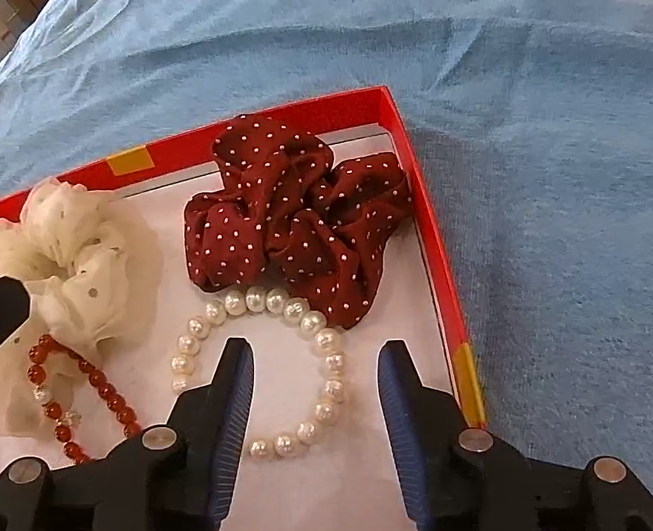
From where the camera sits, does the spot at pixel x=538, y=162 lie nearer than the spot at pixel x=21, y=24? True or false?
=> true
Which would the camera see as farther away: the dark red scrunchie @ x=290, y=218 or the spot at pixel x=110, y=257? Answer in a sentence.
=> Of the two, the dark red scrunchie @ x=290, y=218 and the spot at pixel x=110, y=257, the farther is the spot at pixel x=110, y=257.
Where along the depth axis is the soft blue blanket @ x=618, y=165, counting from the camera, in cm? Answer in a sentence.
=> Along the camera's viewing axis, the soft blue blanket @ x=618, y=165 is 17.3 centimetres out.
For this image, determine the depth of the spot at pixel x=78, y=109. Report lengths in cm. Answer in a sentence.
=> Seen from the camera, the spot at pixel x=78, y=109 lies at a depth of 31.3 centimetres.
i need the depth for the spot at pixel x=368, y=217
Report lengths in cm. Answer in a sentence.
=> The camera's distance to the spot at pixel x=368, y=217 comes out to 16.7 centimetres.
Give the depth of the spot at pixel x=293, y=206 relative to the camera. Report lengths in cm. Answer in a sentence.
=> From the look of it, the spot at pixel x=293, y=206 is 16.3 centimetres from the camera.
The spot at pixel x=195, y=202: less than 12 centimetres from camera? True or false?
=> false
